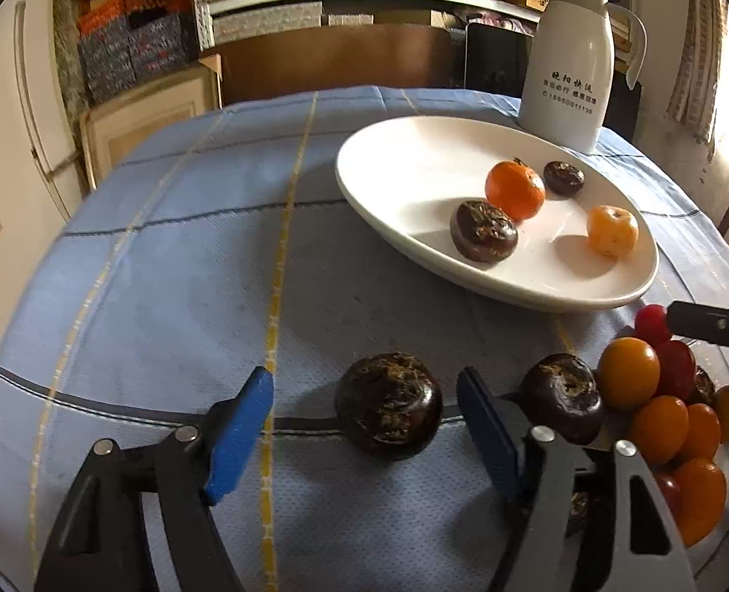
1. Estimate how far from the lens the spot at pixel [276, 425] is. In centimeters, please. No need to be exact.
12 cm
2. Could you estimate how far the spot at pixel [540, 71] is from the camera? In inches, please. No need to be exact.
12 in
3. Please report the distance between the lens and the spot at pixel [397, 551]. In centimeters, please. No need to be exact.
9 cm
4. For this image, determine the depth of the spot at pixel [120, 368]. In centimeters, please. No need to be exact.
13 cm
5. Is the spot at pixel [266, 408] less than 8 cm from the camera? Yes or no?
no
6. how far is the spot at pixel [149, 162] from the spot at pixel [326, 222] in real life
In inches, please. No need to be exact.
12 in
